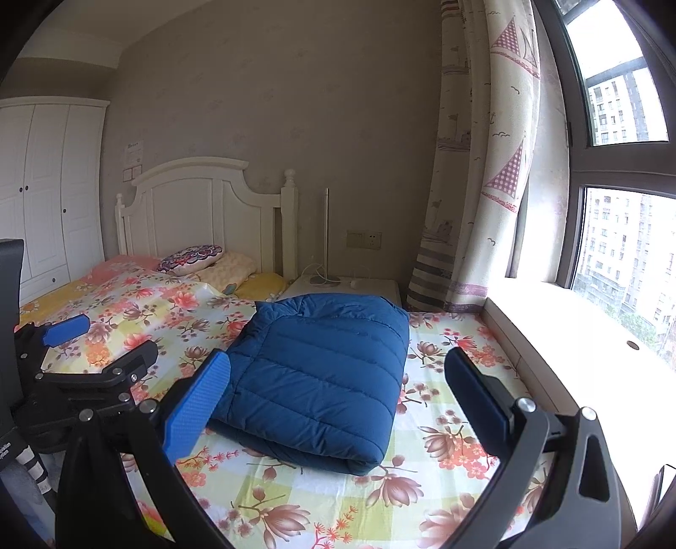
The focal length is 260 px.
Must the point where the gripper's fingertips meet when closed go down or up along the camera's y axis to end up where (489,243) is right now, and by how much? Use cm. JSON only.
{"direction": "up", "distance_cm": 11.7}

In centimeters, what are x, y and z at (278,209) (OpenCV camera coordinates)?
(-30.9, -35.8, 131.9)

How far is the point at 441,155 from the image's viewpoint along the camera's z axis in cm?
91.1

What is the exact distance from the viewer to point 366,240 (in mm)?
1329

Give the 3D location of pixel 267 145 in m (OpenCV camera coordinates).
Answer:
(-0.380, -0.717, 1.247)

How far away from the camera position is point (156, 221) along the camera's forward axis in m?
1.45

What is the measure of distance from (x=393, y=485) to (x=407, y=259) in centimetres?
118.6

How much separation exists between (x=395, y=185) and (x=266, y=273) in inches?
31.98

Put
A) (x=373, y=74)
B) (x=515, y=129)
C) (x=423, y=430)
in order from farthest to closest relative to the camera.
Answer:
(x=373, y=74) → (x=515, y=129) → (x=423, y=430)

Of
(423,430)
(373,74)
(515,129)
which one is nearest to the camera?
(423,430)

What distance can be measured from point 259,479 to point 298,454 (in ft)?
0.21

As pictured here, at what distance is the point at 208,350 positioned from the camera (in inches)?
18.59

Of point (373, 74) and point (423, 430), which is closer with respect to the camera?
point (423, 430)

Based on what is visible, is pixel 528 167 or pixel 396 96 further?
pixel 396 96

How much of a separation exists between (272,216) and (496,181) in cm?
110.2

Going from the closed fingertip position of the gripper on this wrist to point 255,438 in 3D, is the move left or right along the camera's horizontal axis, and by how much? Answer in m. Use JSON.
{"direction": "left", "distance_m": 0.102}

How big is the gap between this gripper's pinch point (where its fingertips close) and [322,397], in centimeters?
15.9

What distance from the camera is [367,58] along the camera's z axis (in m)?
1.01

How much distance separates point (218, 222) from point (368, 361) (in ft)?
4.45

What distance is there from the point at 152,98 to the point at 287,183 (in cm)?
142.0

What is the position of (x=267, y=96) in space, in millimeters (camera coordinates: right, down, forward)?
(-390, -1010, 1156)

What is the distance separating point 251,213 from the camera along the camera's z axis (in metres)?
1.33

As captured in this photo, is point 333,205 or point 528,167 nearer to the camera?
point 528,167

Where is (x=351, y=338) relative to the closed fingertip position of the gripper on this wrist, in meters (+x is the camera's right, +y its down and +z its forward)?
(0.018, 0.046, 0.223)

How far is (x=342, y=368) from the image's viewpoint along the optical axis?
0.30m

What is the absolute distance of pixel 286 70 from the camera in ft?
3.58

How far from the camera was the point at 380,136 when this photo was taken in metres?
1.15
